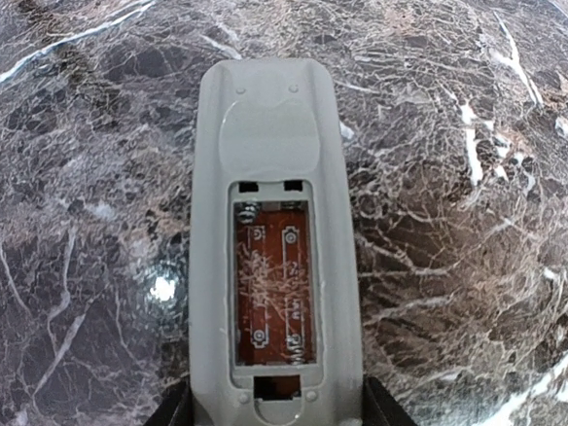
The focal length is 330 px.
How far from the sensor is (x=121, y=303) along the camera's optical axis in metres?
0.10

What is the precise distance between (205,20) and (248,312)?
0.14m

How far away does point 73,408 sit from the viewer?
0.09m

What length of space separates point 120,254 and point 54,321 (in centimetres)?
4.0

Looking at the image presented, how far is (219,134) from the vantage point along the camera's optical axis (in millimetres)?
101

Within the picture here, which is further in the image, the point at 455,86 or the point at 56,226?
the point at 455,86

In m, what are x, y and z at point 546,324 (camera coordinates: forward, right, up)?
(0.103, 0.108, -0.045)

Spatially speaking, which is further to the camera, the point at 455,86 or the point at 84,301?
the point at 455,86

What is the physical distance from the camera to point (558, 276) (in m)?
0.11

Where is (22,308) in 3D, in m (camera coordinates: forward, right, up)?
(0.103, -0.106, -0.039)

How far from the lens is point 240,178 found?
9.5 cm

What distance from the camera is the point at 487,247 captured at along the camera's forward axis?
0.11m

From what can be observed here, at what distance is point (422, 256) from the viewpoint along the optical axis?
0.11m

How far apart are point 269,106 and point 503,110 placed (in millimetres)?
113

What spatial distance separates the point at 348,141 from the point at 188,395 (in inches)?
4.03

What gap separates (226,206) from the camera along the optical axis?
9.3 centimetres

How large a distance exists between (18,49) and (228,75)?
161mm

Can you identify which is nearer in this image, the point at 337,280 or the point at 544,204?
the point at 337,280

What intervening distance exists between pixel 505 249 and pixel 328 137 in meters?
0.08

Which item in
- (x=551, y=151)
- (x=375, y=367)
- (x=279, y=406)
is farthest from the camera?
(x=551, y=151)

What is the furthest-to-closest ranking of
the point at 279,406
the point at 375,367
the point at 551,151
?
the point at 551,151 > the point at 375,367 > the point at 279,406

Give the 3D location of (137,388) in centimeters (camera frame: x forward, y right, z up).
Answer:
(9.7, -5.0, -6.1)

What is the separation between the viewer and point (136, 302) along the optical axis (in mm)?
105
